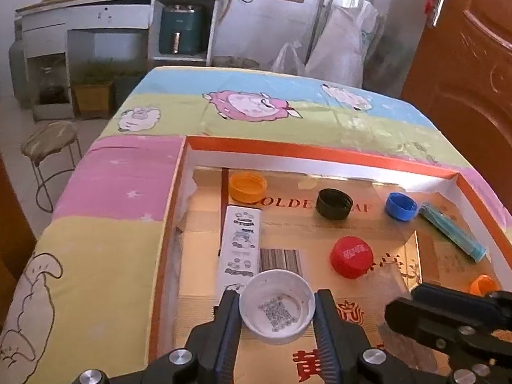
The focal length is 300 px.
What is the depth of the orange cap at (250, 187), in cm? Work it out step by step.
Physical size ≈ 3.1 cm
Edge pixels: (228, 187), (266, 187)
Size in the image = 266 - 228 = 38 px
Distance = focal length · physical size / size in the image = 300 · 3.1 / 38 = 24.5 cm
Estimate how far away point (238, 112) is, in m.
0.37
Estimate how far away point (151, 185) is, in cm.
23.7
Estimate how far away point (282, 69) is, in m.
1.15
